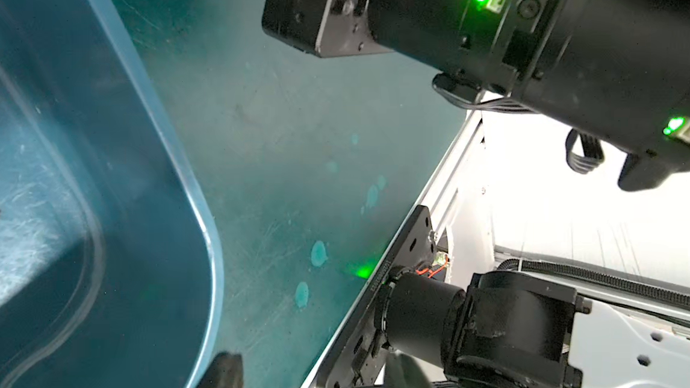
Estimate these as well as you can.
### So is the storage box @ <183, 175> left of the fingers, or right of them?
Relative to the end effector, the storage box @ <183, 175> falls on the left.

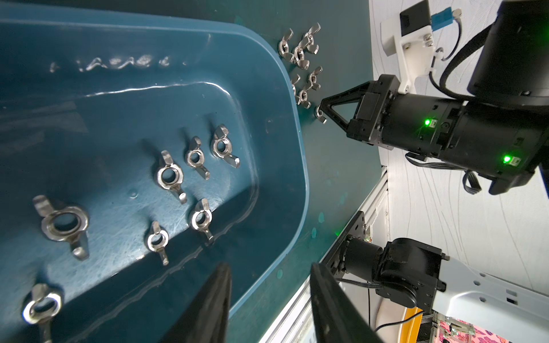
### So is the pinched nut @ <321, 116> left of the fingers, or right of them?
Relative to the end effector, the pinched nut @ <321, 116> falls on the right.

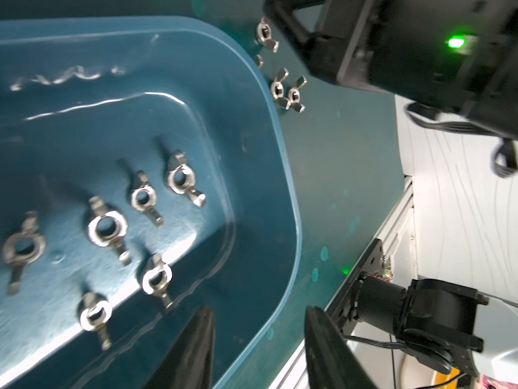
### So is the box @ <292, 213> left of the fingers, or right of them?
Relative to the end effector, the box @ <292, 213> falls on the right.

